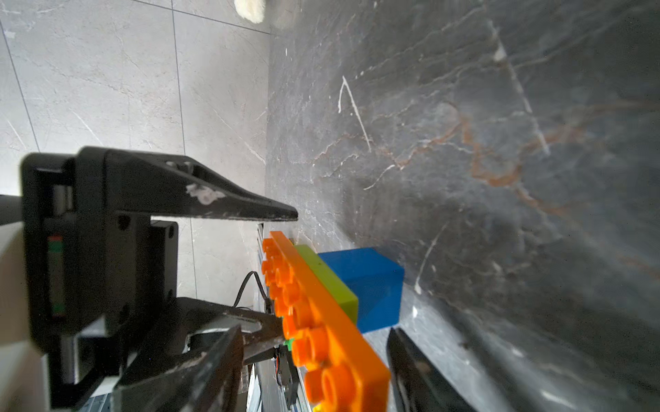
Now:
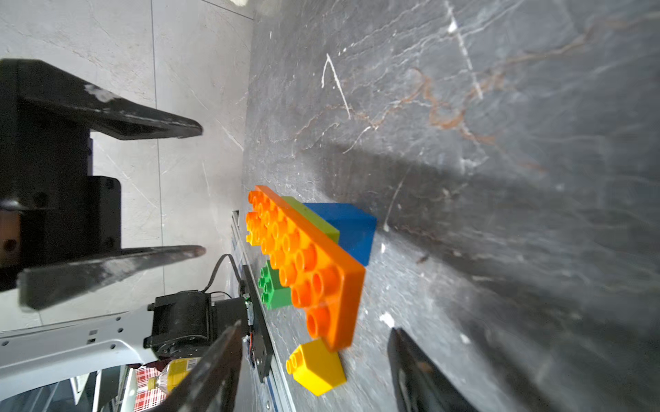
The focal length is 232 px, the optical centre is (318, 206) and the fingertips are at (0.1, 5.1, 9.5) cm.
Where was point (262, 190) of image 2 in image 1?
[275, 238]
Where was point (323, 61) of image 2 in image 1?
[340, 84]
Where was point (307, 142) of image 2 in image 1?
[326, 169]
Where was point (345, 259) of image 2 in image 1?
[363, 354]
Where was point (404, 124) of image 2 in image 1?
[437, 169]
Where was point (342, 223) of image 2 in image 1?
[362, 281]
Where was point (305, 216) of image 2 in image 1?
[319, 276]
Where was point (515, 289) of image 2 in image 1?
out of view
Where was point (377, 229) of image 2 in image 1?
[406, 287]
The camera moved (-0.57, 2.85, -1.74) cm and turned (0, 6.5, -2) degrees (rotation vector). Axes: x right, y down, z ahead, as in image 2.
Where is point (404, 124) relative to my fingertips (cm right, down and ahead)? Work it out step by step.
Same point in image 1: (437, 169)
Lens distortion: small
Without the rotation = (437, 169) rotated by (0, -6.5, 2) degrees = (407, 174)
Disparity in y = 174 - 124 = 50 px
Pixels from centre = 174 - 206 = -32 px
Depth = (focal length * move down - pixels from centre * move ahead) / disparity = (232 * 2.85 - (-32) * (-1.74)) / 50 = (661.2 - 55.68) / 50 = 605.52 / 50 = 12.1 cm
Right of the camera ≈ 4.5 cm
Down from the camera ≈ -4.0 cm
Offset = (right, down, depth) - fingertips = (4.5, -4.0, 12.1) - (0.1, 5.1, 9.5) = (4.4, -9.1, 2.6) cm
Between the fingers? no
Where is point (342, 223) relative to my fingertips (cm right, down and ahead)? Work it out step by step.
Same point in image 1: (362, 281)
Lens distortion: small
Without the rotation = (362, 281) rotated by (0, -6.5, 2) degrees = (333, 281)
Disparity in y = 281 - 223 = 58 px
Pixels from centre = 281 - 206 = 75 px
Depth = (focal length * move down - pixels from centre * move ahead) / disparity = (232 * 2.85 - 75 * (-1.74)) / 58 = (661.2 - (-130.5)) / 58 = 791.7 / 58 = 13.7 cm
Right of the camera = (x - centre x) * depth / focal length = (342 - 318) * 13.7 / 232 = 1.4 cm
Down from the camera = (y - centre y) * depth / focal length = (223 - 206) * 13.7 / 232 = 1.0 cm
Offset = (right, down, depth) - fingertips = (1.4, 1.0, 13.7) - (0.1, 5.1, 9.5) = (1.3, -4.1, 4.2) cm
Between the fingers? no
